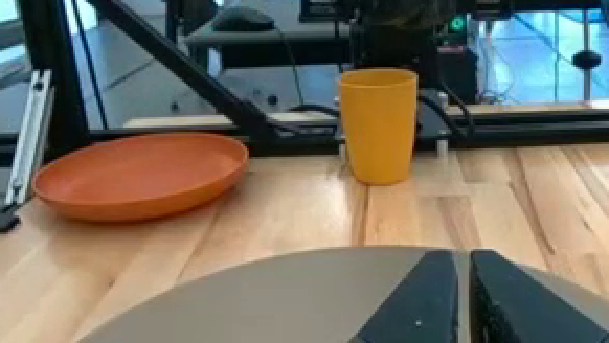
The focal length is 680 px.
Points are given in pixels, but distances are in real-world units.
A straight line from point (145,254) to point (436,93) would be 402 millimeters long.
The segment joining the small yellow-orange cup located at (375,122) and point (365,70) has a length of 121 millimeters.
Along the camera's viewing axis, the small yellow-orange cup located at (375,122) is 640 millimeters out.
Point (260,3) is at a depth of 1412 millimeters.
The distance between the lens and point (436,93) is 809 millimeters.
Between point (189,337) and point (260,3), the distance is 1064 millimeters.
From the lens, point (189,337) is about 448 millimeters away.
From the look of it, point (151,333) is 459 millimeters from the camera.
